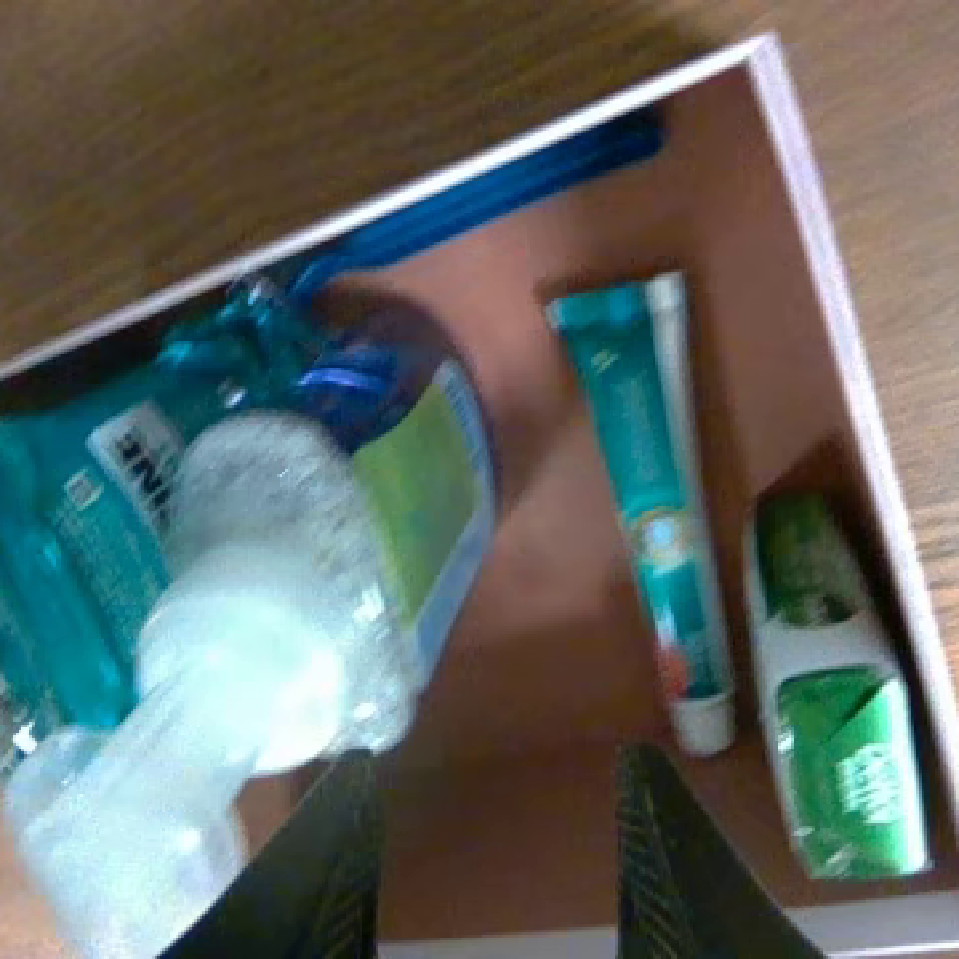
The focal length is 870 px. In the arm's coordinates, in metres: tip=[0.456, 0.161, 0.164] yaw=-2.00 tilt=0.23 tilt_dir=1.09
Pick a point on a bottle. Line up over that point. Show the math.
Bottle: pixel (17, 531)
Going straight down, the gripper lands at: (610, 376)
Error right in the picture ≈ -0.096 m
Error up in the picture ≈ -0.001 m
Picture right, in the arm's axes = (cos(yaw), sin(yaw)) = (cos(-2.00), sin(-2.00)) = (-0.416, -0.909)
Picture up, in the arm's axes = (-sin(yaw), cos(yaw)) = (0.909, -0.416)
Move = error right × picture right + error up × picture up = -0.096 × (-0.416, -0.909) + (-0.001) × (0.909, -0.416) = (0.039, 0.088) m
Target = tip + move = (0.456, 0.161) + (0.039, 0.088) = (0.495, 0.249) m
Distance to move = √(0.039² + 0.088²) = 0.096 m
Lined up already (within 0.02 m)? 0.096 ≥ 0.02, so no
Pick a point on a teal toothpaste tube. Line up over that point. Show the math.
Teal toothpaste tube: pixel (622, 323)
Going straight down, the gripper lands at: (610, 376)
Error right in the picture ≈ 0.001 m
Error up in the picture ≈ 0.014 m
Picture right, in the arm's axes = (cos(yaw), sin(yaw)) = (cos(-2.00), sin(-2.00)) = (-0.416, -0.909)
Picture up, in the arm's axes = (-sin(yaw), cos(yaw)) = (0.909, -0.416)
Move = error right × picture right + error up × picture up = 0.001 × (-0.416, -0.909) + 0.014 × (0.909, -0.416) = (0.012, -0.007) m
Target = tip + move = (0.456, 0.161) + (0.012, -0.007) = (0.468, 0.154) m
Distance to move = √(0.012² + (-0.007)²) = 0.014 m
Lined up already (within 0.02 m)? 0.014 < 0.02, so yes
